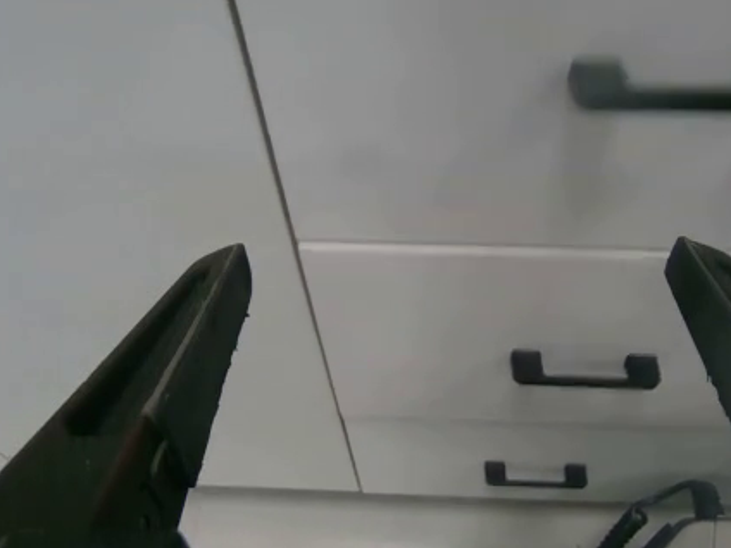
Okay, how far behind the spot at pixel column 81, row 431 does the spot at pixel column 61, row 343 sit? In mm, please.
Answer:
Around 363 mm, I think.
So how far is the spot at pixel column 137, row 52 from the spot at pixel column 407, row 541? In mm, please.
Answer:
It's about 656 mm.
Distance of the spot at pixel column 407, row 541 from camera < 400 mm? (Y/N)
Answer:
N.
